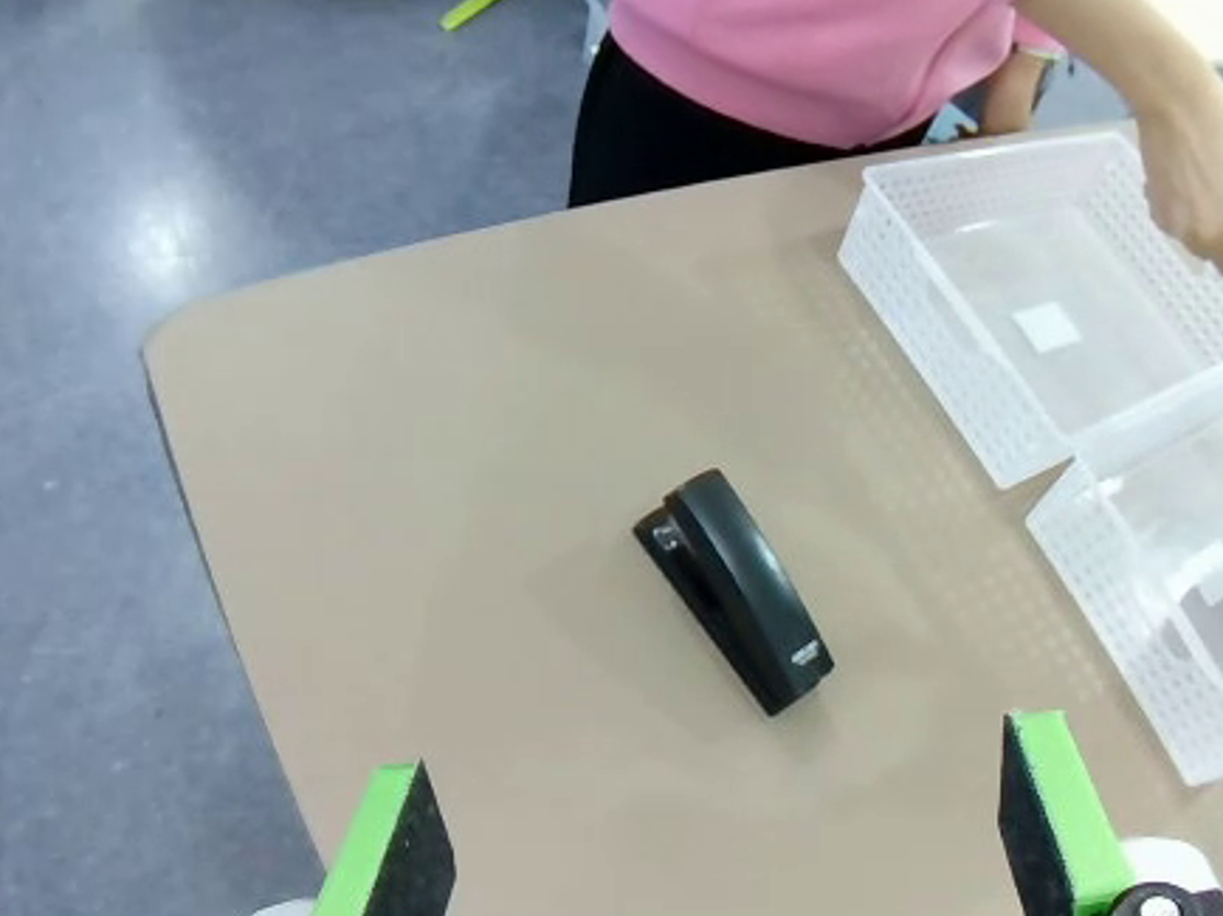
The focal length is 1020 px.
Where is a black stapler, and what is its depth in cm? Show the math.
Location: (705, 542)
Endpoints: (673, 495), (804, 692)
Apparent span = √((804 - 673)² + (692 - 495)²) = 237 px
Actual span ≈ 11.1 cm
Depth = focal length · actual span / apparent span = 1020 · 11.1 / 237 = 47.8 cm
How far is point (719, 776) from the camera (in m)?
0.467
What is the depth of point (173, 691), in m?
1.249
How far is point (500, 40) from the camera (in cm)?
209.3
